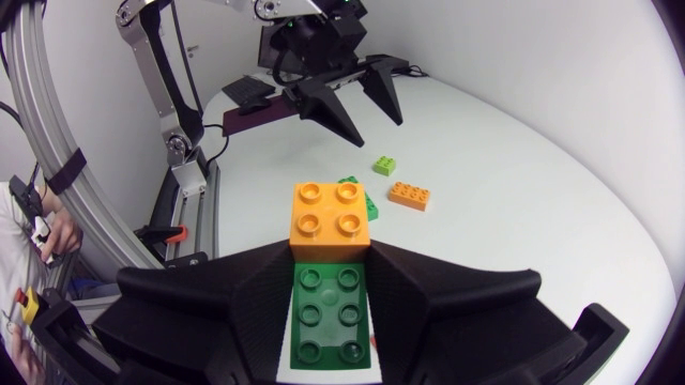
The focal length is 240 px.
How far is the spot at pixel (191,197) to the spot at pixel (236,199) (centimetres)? Around 9.2 cm
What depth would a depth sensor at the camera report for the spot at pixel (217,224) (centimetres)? Around 39.6 cm
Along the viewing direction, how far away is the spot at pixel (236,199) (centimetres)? Around 45.2 cm
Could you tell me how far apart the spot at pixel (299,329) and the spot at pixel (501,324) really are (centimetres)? Around 8.0 cm
